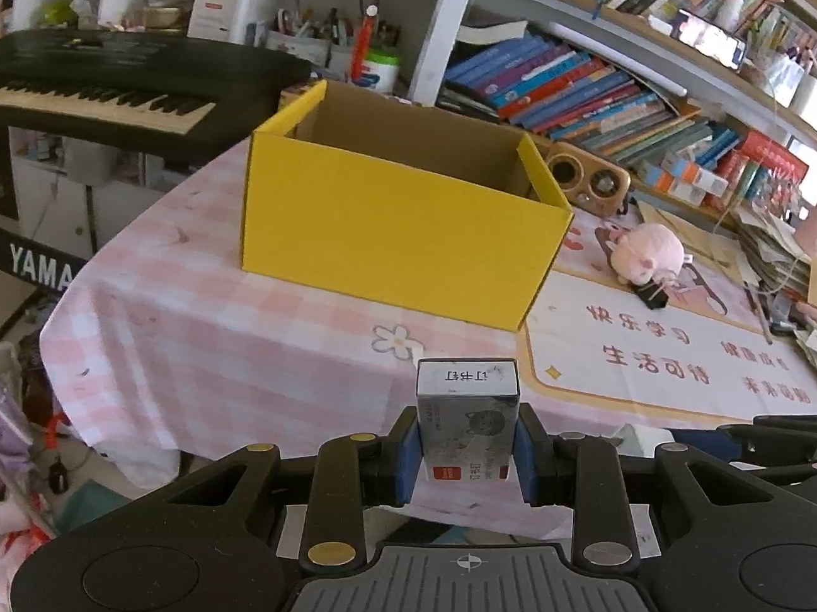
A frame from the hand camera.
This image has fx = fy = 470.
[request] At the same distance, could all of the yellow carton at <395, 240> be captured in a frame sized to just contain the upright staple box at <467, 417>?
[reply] no
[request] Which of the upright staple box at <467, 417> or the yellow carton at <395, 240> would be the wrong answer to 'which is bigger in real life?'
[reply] the upright staple box
